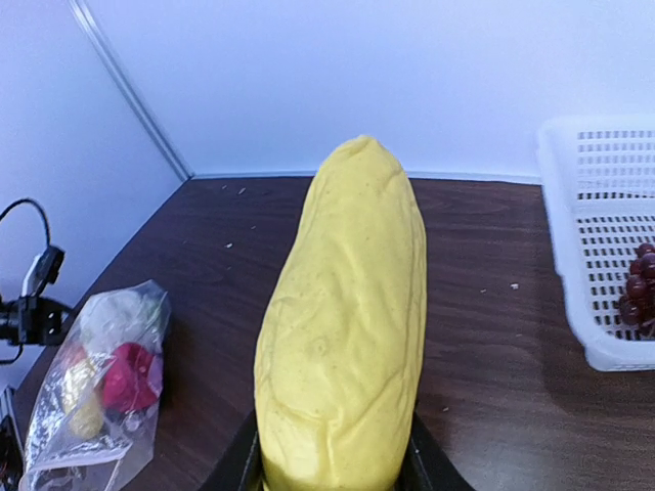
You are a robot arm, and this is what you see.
Q: please estimate depth for pixel (615, 315)
A: About 23 centimetres.
Q: please estimate depth for pixel (77, 313)
A: About 38 centimetres.
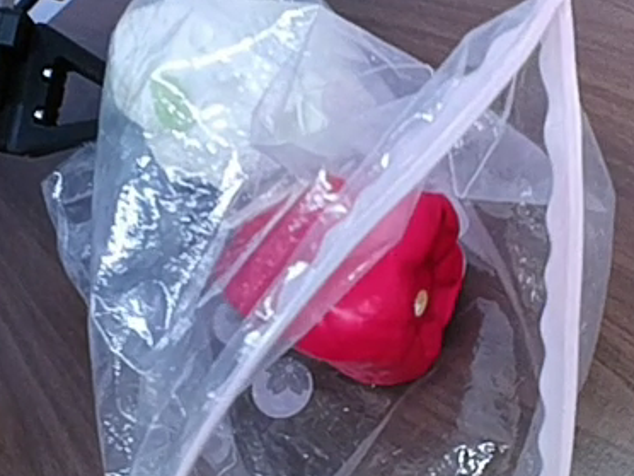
Q: please estimate depth for pixel (379, 348)
A: About 18 centimetres.
Q: please estimate depth for pixel (372, 371)
A: About 19 centimetres.
